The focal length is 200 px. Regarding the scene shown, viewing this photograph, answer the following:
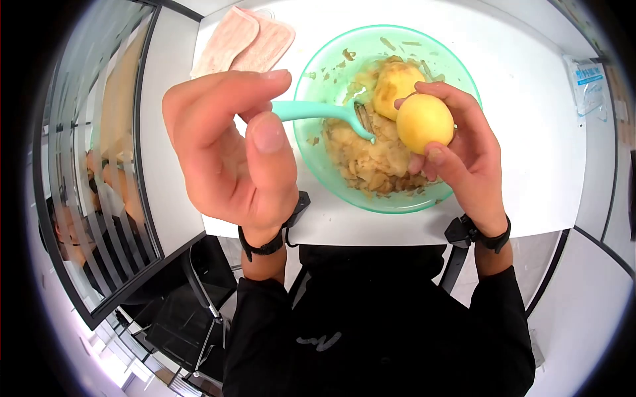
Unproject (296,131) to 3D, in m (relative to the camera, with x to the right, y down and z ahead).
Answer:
(-0.044, -0.075, 0.224)

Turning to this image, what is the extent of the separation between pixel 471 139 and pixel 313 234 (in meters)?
0.28

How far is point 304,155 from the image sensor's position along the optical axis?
22.7 cm

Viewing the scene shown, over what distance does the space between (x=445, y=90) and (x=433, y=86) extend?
10 millimetres

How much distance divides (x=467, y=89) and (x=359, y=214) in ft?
0.80

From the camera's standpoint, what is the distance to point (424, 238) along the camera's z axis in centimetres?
32.3

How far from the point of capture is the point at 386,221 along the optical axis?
31.7cm

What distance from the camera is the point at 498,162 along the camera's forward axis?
14.0cm

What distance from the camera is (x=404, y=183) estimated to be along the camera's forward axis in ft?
0.82

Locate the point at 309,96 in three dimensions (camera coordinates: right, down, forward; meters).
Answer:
(-0.029, -0.120, 0.222)

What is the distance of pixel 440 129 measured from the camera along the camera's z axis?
0.13m

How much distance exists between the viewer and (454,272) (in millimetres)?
424

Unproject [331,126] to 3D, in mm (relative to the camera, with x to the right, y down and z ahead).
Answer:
(-4, -100, 276)

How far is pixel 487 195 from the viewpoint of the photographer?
146 mm

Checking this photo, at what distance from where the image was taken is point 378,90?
0.22 meters
